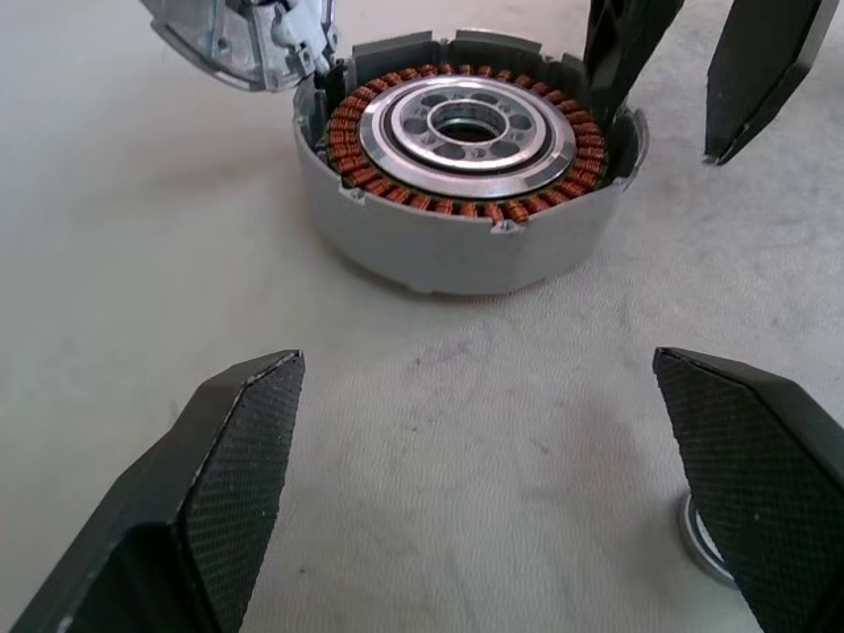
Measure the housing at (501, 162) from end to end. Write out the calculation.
Actual span ≈ 8.6 cm
Edges: (301, 162), (640, 162)
Span in pixels = 640 - 301 = 339 px
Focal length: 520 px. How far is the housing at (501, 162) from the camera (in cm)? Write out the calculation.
Depth = focal length × actual span / span in pixels = 520 × 8.6 / 339 = 13.2 cm
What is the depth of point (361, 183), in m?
0.130
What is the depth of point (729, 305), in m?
0.137
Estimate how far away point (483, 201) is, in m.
0.128
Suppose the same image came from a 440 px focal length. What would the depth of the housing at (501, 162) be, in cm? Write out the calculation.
Depth = focal length × actual span / span in pixels = 440 × 8.6 / 339 = 11.2 cm
